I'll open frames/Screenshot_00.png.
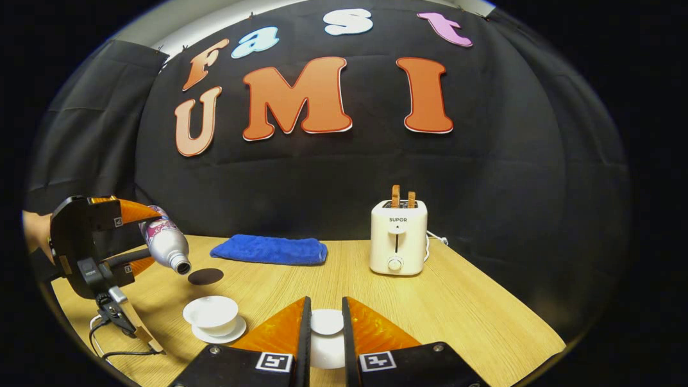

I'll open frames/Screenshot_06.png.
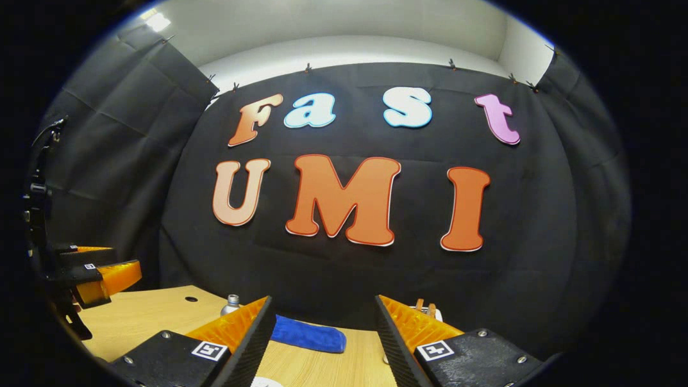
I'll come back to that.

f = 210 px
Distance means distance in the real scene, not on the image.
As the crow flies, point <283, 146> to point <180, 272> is 86 cm.
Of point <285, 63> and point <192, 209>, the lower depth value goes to point <192, 209>.
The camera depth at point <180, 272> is 70 cm.
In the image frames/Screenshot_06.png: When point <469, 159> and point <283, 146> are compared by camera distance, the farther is point <283, 146>.
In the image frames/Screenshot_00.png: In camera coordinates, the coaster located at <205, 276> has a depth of 38 cm.
